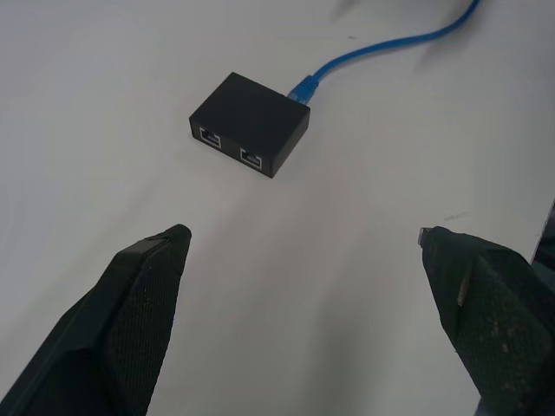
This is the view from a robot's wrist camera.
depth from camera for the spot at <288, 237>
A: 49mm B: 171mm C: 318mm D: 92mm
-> B
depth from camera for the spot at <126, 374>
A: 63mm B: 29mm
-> A
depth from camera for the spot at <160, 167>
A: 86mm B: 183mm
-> B
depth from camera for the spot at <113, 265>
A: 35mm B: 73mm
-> B
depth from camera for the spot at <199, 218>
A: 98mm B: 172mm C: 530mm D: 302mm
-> B
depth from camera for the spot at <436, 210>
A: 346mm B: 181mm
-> B
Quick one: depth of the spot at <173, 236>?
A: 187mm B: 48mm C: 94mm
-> C
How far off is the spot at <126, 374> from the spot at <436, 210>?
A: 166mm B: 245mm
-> A
